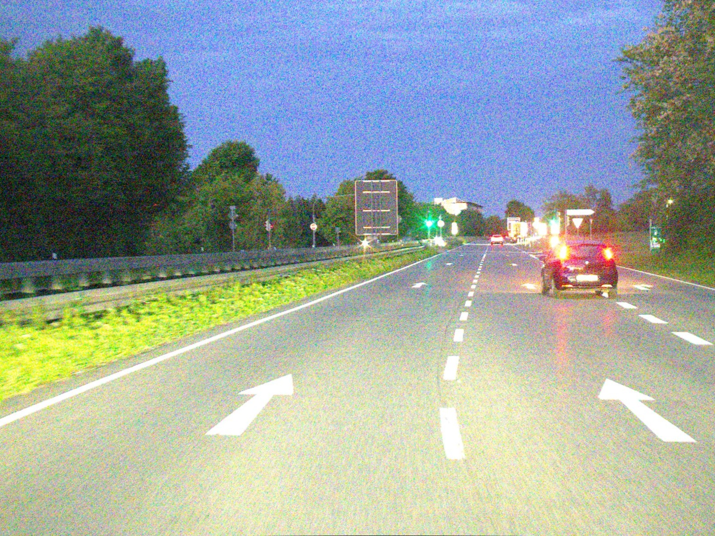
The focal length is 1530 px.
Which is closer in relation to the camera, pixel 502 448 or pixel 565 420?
pixel 502 448

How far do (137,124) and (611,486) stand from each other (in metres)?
69.3

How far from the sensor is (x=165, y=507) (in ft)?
28.1

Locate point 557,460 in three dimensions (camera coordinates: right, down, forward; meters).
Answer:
(1.38, 1.32, 10.51)

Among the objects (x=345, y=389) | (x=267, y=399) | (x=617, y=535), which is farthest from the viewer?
(x=345, y=389)

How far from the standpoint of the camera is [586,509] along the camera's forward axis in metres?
8.66

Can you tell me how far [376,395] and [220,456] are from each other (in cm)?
435

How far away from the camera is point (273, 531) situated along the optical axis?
26.2 feet

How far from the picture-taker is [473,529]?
8.08 meters

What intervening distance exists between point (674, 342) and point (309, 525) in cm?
1524

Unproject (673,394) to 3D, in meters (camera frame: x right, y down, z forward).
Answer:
(3.12, 1.24, 15.12)

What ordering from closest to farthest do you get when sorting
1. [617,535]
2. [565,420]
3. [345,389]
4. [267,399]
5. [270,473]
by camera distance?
[617,535] → [270,473] → [565,420] → [267,399] → [345,389]

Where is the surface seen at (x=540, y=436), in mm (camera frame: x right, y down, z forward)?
(1419, 1300, 11868)

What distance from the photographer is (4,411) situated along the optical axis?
1294cm

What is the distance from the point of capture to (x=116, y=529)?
313 inches

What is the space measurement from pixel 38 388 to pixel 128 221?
217 ft

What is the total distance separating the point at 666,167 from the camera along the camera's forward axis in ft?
247

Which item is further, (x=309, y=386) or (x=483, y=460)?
(x=309, y=386)

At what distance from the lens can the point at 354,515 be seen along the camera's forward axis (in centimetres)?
842

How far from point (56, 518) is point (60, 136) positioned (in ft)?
190

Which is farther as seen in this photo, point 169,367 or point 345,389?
point 169,367

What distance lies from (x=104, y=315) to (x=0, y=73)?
3935cm

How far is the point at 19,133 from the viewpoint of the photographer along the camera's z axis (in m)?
56.5
